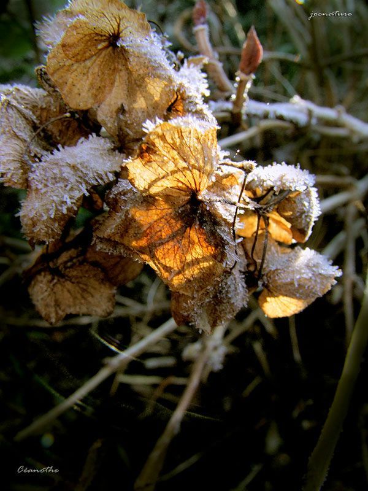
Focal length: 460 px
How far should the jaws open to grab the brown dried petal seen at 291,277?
Approximately 0.5 in.
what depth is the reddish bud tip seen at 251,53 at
About 3.3 in.
